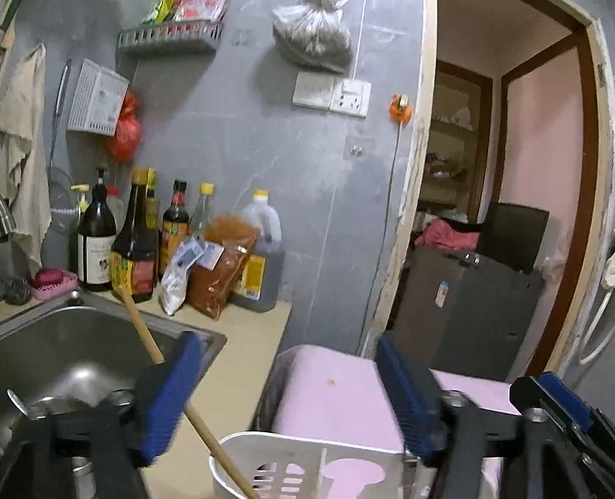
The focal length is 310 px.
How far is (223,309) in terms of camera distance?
0.62 metres

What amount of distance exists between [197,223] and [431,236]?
1.45 meters

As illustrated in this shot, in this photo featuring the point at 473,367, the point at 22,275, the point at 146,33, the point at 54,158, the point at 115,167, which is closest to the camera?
the point at 22,275

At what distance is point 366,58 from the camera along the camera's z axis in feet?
2.07

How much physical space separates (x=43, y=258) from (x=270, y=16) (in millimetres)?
788

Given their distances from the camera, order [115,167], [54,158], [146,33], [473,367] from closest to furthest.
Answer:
1. [54,158]
2. [146,33]
3. [115,167]
4. [473,367]

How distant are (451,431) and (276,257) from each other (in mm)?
597

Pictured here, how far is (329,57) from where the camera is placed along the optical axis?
0.58 metres

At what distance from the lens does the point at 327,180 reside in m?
0.69

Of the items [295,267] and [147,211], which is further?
[295,267]

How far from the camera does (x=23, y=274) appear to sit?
413 mm

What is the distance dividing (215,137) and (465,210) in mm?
1789

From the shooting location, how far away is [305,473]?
0.602 feet

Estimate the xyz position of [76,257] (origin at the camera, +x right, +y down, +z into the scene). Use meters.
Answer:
(-0.532, 0.016, 0.566)

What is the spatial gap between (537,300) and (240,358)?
4.347 ft

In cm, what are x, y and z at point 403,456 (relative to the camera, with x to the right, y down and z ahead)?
(7.0, 14.4, 17.4)

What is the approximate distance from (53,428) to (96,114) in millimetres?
674

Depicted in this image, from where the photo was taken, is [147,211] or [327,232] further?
[327,232]

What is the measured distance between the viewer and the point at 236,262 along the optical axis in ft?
1.98

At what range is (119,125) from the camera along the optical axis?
1.949 feet

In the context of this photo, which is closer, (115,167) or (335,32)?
(335,32)

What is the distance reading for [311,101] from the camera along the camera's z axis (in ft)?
2.14

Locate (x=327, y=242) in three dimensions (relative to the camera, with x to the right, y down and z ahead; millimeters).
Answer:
(47, -17, 718)
